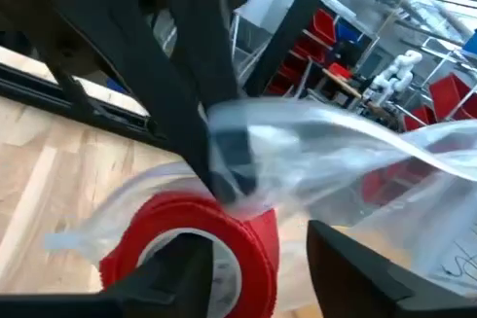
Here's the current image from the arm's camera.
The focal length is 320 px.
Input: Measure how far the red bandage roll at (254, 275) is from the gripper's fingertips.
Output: 2.5 centimetres
